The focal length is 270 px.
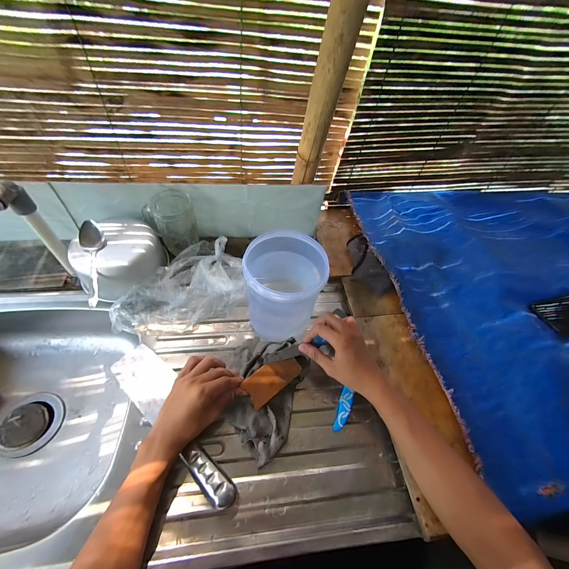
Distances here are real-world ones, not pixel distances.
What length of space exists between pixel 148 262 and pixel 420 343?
1.722 feet

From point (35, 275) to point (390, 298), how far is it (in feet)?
2.358

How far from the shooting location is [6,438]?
1.586 feet

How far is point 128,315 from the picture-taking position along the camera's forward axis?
0.514m

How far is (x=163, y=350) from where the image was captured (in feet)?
1.613

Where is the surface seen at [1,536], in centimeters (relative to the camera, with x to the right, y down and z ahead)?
(-40.8, 36.4, 39.5)

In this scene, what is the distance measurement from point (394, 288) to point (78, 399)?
0.667m

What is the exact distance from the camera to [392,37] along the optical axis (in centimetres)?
47.3

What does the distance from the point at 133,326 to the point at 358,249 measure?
1.603ft

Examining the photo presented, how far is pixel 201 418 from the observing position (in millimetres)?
382

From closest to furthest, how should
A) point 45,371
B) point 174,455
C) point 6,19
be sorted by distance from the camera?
point 174,455 → point 6,19 → point 45,371

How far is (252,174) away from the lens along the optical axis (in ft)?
2.219

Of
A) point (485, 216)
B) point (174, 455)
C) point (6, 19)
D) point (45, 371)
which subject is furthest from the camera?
point (485, 216)

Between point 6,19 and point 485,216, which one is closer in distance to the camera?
point 6,19

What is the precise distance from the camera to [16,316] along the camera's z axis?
56.4cm

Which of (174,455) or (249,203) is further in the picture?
(249,203)

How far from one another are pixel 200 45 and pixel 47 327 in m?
0.634

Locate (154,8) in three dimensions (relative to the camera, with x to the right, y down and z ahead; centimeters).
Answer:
(-20.6, -43.6, 43.3)

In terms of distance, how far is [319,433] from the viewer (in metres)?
0.437

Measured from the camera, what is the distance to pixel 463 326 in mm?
529

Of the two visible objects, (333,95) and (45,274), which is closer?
(333,95)

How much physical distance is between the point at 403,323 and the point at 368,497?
29.0cm

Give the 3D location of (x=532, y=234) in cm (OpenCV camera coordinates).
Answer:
(60.7, -12.4, 67.2)
